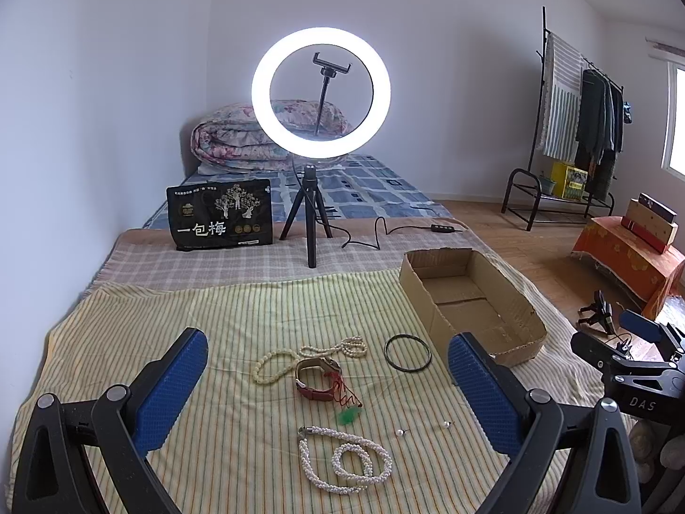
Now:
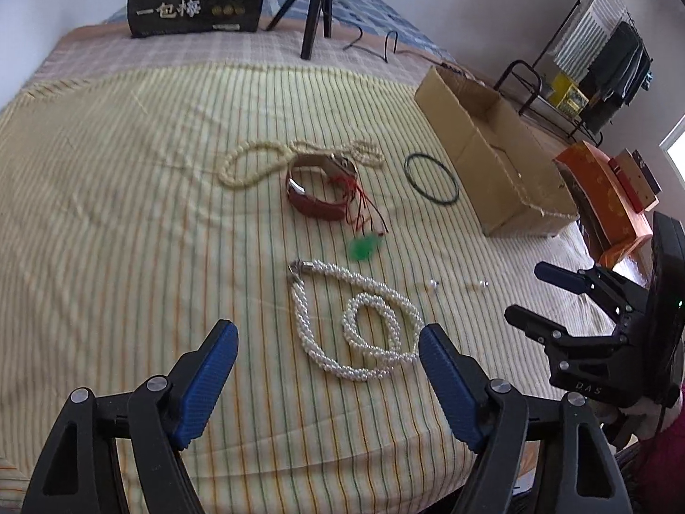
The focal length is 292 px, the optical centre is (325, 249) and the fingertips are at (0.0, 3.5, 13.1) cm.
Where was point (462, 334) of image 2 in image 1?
[427, 462]
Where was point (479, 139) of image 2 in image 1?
[438, 315]
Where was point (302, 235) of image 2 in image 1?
[307, 412]
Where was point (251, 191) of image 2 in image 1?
[274, 386]
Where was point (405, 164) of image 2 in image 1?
[385, 348]
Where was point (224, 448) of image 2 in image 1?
out of view
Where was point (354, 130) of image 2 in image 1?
[346, 329]
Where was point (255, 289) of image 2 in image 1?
[277, 444]
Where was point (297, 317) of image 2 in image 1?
[302, 459]
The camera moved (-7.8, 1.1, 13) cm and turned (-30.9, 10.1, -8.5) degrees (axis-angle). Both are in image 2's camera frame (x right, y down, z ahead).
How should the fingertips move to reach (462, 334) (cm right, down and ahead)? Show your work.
Same point in image 1: (427, 462)
Lens distortion: large, but it mostly cancels out here
With the camera's turn undone = (427, 462) rotated by (30.9, -10.1, 8.5) degrees = (343, 279)
Shift in x = 343 − 462 = -119 px
Pixels from centre = 343 − 325 = 18 px
Depth = (focal length × move right − pixels from centre × move ahead) / shift = (292 × (-7.8) − 18 × 13) / (-119) = (-2277.6 − 234) / (-119) = -2511.6 / (-119) = 21.1 cm
Right of the camera ≈ 11.1 cm
Down from the camera ≈ 6.8 cm
Offset = (right, down, depth) − fingertips = (11.1, 6.8, 21.1) − (0.0, 3.5, 13.1) = (11.1, 3.3, 8.0) cm
Between the fingers? no
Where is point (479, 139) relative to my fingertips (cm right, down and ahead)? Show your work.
Same point in image 1: (438, 315)
Lens distortion: too large to triangulate
Estimated depth ≈ 26.6 cm
Right of the camera ≈ 16.5 cm
Down from the camera ≈ -11.9 cm
Offset = (right, down, depth) − fingertips = (16.5, -11.9, 26.6) − (0.0, 3.5, 13.1) = (16.5, -15.4, 13.5) cm
Between the fingers? no
